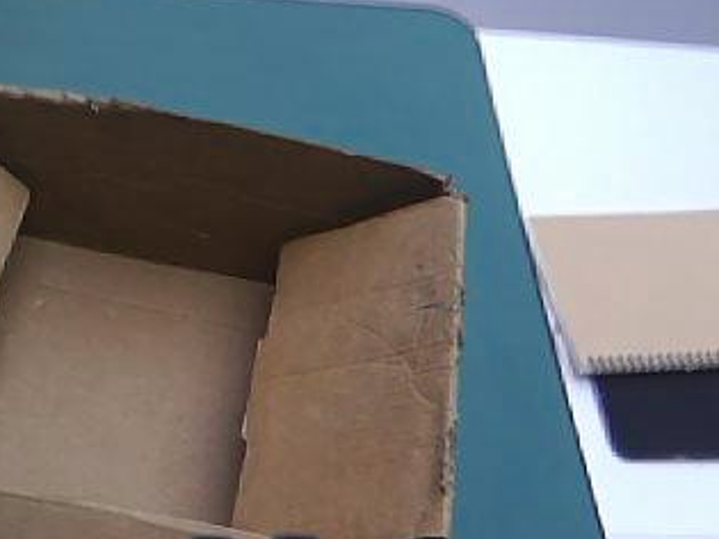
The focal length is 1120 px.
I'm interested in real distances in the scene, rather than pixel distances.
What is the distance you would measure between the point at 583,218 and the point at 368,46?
0.218 meters

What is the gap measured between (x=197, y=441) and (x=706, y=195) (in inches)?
19.86

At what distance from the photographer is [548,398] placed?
59.2cm

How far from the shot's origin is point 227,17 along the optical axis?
71.4cm

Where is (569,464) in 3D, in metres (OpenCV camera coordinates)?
(0.103, 0.097, 0.571)

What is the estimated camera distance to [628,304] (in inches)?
31.89

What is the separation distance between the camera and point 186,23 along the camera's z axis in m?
0.702

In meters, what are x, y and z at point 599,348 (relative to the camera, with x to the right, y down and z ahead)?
(0.160, 0.054, 0.781)

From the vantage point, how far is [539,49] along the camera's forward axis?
93.7 cm

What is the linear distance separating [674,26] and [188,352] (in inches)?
24.17

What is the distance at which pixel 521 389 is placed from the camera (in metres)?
0.591

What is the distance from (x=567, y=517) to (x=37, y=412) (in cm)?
25.8

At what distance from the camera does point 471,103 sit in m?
0.712

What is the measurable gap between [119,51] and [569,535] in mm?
378

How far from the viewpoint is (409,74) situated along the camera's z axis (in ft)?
2.355

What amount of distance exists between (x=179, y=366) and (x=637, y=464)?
1.081 ft

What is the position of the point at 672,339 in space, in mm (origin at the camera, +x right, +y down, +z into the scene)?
(213, 49, 801)

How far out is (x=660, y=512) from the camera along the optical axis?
2.319 ft
